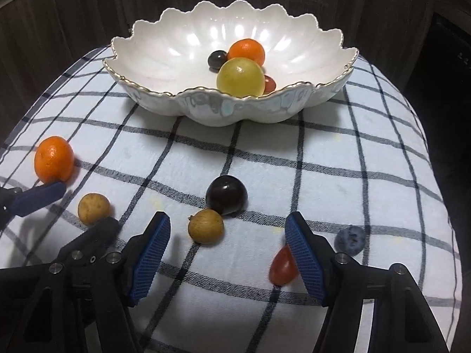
Imagine someone sliding the smaller tan fruit at [206, 225] over to the blueberry. Right or left, in the image?
=> right
If the robot picked up the dark grape, which horizontal direction would it need to carry it to reach the blueberry?
=> right
If the robot picked up the smaller tan fruit at [206, 225], which horizontal direction would it need to carry it to reach the red grape tomato at [282, 266]?
=> right
For grasp planning: is the width of the smaller tan fruit at [206, 225] more than 0.041 metres? True or false?
=> False.
Express, in the camera's frame, the shift needed to bring the smaller tan fruit at [206, 225] to the location of the white scalloped bowl at [224, 114]: left/right, up/down, forward/back. (Unit: metres) Positive means right and up and forward.
=> [0.011, 0.071, 0.026]
quick one: in the image, would the dark grape go down or up to get to the white scalloped bowl at [224, 114]?
=> up
which way does the red grape tomato at [282, 266] move in the image to get to the white scalloped bowl at [224, 114], up or down?
=> up
